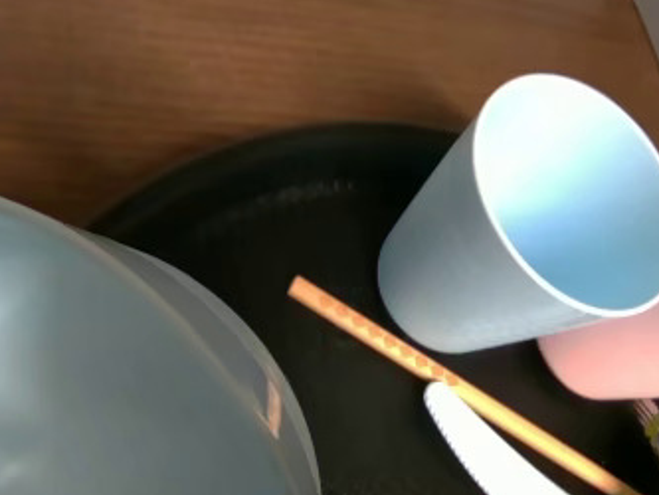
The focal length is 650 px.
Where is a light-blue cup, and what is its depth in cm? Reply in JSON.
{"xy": [551, 238], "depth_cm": 22.8}
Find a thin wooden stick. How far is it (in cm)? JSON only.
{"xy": [309, 296], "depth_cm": 23.4}
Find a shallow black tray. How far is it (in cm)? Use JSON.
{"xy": [280, 208], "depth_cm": 24.2}
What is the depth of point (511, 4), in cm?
34.2
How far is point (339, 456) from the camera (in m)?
0.222
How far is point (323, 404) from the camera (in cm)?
22.6
